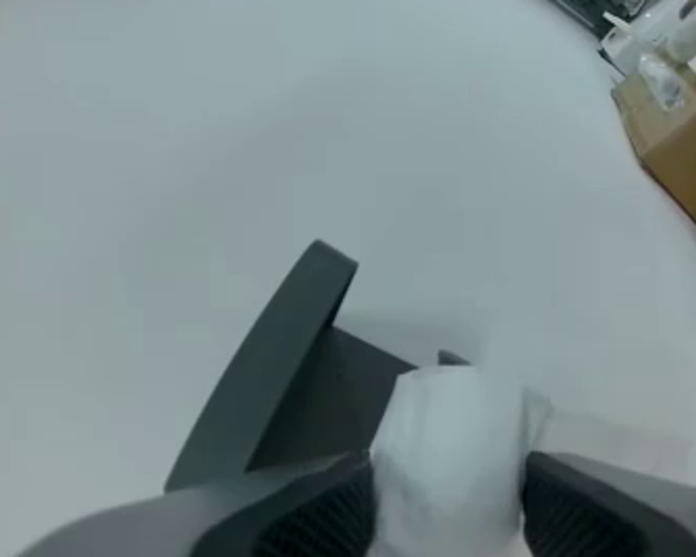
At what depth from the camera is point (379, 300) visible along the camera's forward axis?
21.7cm

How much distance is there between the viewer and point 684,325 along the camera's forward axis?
11.34 inches

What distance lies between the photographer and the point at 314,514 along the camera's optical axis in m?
0.062

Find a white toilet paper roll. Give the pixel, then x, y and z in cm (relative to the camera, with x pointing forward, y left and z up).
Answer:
(449, 483), at (7.6, -2.7, -6.0)

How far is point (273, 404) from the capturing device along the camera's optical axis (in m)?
0.095

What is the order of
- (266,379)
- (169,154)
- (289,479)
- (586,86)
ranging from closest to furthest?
(289,479), (266,379), (169,154), (586,86)

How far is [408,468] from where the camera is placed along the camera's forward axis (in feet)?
0.275

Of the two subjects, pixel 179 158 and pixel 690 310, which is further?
pixel 690 310

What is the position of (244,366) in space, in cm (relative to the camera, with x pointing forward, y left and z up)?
(9.9, 3.4, -2.7)

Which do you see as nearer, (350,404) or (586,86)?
(350,404)

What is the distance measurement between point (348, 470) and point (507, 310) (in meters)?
0.207

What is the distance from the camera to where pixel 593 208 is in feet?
1.143

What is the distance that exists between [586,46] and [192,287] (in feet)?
6.617

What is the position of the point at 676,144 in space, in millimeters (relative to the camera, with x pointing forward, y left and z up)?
(430, -709, 338)

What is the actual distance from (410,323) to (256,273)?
4.25 inches

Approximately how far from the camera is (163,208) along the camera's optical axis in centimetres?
21.9

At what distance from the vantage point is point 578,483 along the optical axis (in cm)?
4.9

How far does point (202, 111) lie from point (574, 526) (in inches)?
14.09
